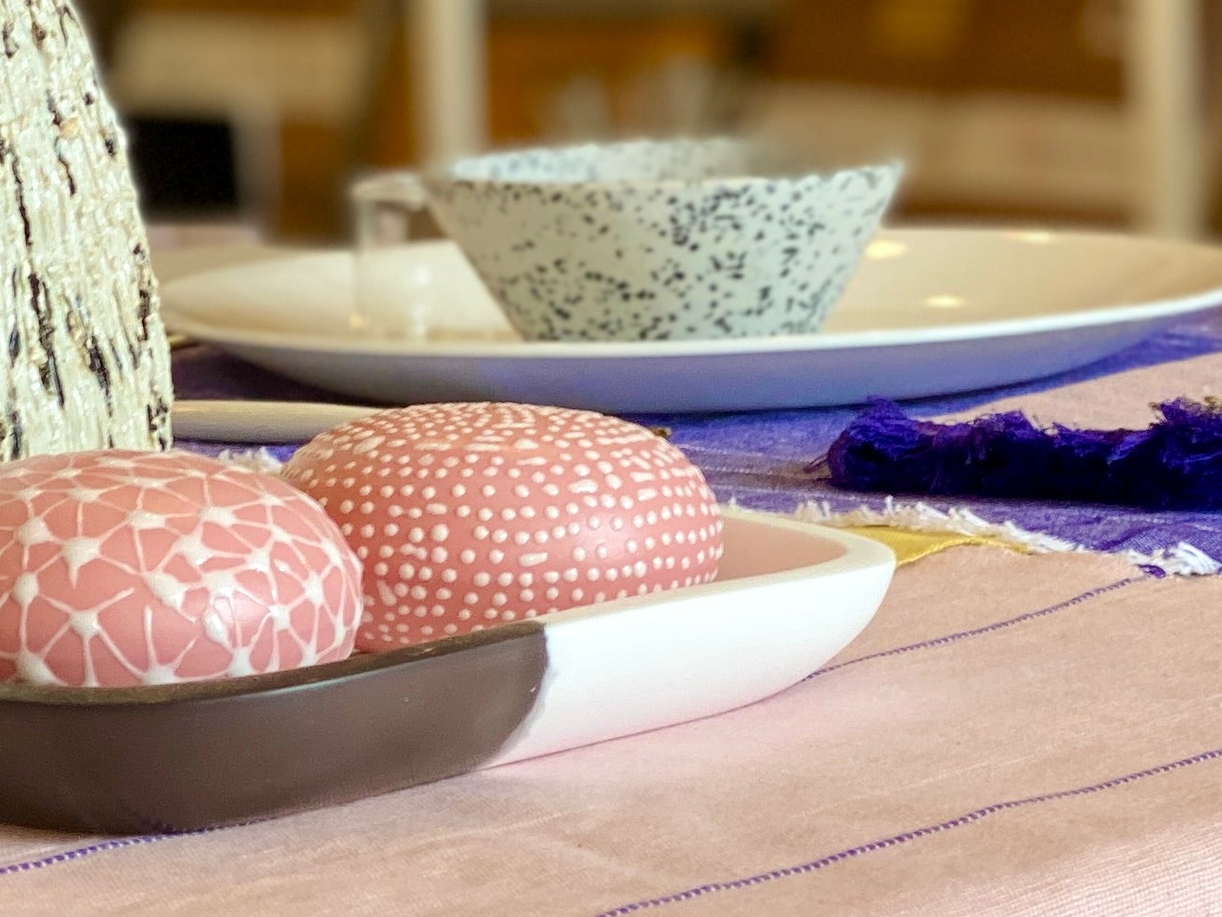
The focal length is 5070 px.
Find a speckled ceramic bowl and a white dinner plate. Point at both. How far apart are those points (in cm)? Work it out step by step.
Speckled ceramic bowl: pixel (659, 238), depth ~ 125.5 cm
White dinner plate: pixel (847, 362), depth ~ 122.8 cm
Offset across the image ~ 5.8 cm
Depth offset = 125.5 - 122.8 = 2.7 cm
Straight-line distance = sqrt(offset across the image**2 + depth offset**2) = sqrt(5.8**2 + 2.7**2) = 6.4 cm
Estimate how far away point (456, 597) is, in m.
0.952
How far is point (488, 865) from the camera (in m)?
0.857
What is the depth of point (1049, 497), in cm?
112.0
